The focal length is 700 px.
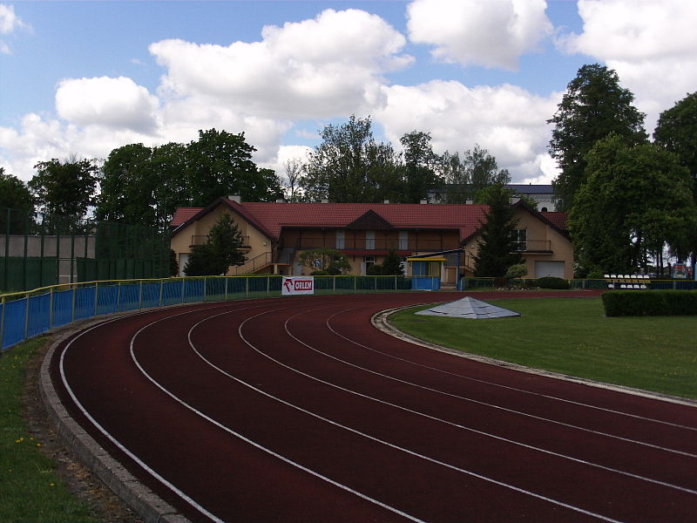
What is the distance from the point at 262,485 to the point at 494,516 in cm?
260

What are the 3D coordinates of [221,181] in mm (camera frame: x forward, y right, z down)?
(75438, -13679, -8602)

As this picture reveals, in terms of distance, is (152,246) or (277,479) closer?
(277,479)

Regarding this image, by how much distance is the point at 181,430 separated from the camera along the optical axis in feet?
34.1

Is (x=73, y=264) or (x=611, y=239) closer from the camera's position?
(x=73, y=264)

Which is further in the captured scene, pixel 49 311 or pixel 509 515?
pixel 49 311

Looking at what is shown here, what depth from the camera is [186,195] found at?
249 feet

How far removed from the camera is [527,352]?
19.4 m

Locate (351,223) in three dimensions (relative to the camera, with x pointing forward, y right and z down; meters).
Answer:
(65.50, 0.29, -3.55)

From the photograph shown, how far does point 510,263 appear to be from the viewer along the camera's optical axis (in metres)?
57.4

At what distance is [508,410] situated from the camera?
480 inches

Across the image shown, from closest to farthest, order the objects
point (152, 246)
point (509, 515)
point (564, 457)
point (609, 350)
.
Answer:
point (509, 515)
point (564, 457)
point (609, 350)
point (152, 246)

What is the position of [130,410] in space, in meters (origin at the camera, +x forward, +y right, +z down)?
(11.52, -3.59, 2.46)

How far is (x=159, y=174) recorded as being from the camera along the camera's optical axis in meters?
75.7

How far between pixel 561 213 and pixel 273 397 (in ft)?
195

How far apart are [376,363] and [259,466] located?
882cm

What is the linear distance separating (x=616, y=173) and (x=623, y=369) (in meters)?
43.1

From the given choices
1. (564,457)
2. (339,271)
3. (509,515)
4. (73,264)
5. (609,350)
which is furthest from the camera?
(339,271)

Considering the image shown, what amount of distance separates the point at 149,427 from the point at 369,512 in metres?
4.59

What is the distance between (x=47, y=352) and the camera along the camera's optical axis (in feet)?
56.5

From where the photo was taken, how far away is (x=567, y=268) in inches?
2539

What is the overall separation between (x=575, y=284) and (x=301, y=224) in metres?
25.0

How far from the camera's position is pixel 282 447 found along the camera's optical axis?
374 inches
